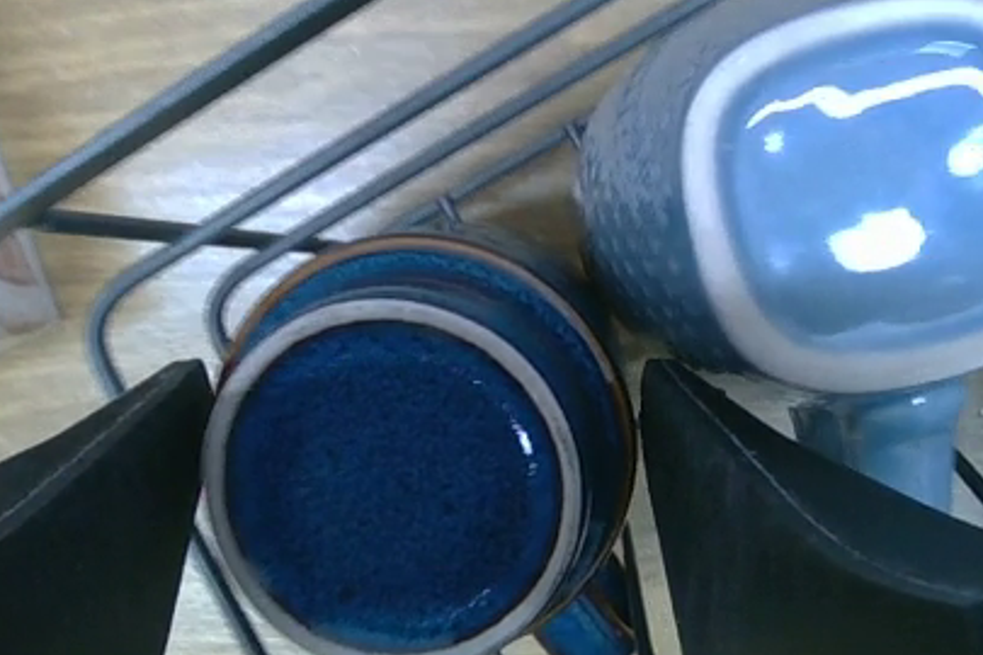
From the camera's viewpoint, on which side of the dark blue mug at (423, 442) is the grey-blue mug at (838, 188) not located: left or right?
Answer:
Left.
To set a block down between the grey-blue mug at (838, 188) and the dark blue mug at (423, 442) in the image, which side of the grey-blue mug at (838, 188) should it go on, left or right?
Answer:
Left.
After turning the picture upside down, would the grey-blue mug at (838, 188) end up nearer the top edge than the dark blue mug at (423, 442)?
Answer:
No.
